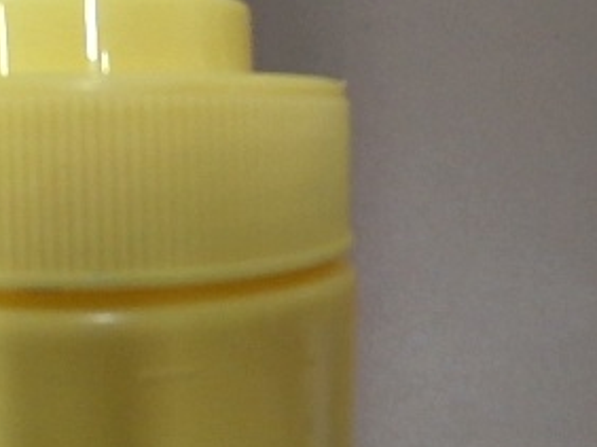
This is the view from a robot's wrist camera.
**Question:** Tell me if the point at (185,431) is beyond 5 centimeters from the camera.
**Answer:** yep

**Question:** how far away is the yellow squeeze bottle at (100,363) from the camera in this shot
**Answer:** 7.0 centimeters

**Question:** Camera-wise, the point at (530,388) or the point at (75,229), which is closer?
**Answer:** the point at (75,229)

